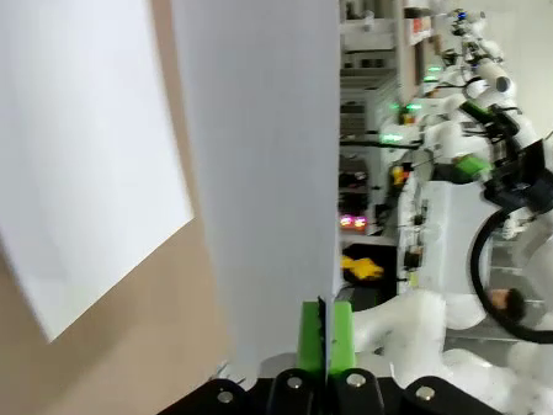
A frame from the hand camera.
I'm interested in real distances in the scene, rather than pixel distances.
### how far pixel (16, 187) from pixel (407, 170)
roughly 238.6 cm

### how far pixel (73, 52) from pixel (190, 293)
roughly 28.1 cm

### how far pixel (340, 376) from pixel (182, 304)
roughly 38.9 cm

### How much farther from the camera is pixel (407, 170) than pixel (182, 304)?
roughly 199.5 cm

